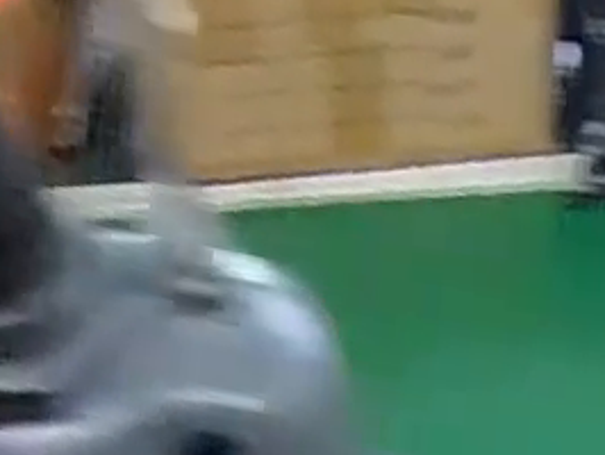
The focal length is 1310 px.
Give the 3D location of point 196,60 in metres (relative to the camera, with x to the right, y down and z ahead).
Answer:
(-0.070, -0.113, 0.909)

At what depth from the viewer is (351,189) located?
87.0 centimetres

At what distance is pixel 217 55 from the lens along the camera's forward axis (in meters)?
0.91

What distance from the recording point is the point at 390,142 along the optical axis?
3.031ft

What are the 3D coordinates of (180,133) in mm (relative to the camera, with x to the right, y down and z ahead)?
(-83, -64, 923)

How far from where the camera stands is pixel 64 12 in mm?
1039

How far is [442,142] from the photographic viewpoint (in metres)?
0.93

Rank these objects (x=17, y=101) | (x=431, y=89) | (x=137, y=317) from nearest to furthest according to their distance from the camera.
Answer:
(x=137, y=317) → (x=431, y=89) → (x=17, y=101)

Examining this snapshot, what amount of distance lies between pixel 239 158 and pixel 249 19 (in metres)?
0.10

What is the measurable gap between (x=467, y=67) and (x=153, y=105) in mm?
219

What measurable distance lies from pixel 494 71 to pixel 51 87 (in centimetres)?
35.0

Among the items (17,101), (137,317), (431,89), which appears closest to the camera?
(137,317)

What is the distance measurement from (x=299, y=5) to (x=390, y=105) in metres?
0.09

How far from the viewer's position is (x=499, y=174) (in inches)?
34.68

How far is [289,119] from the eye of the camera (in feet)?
3.01

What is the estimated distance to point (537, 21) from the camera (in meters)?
0.90

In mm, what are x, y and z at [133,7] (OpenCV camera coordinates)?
(-113, -148, 915)

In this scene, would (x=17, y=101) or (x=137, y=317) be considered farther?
(x=17, y=101)

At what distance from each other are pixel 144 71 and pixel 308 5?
0.405 feet

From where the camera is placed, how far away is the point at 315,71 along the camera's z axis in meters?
0.91

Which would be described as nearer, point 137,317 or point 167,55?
point 137,317
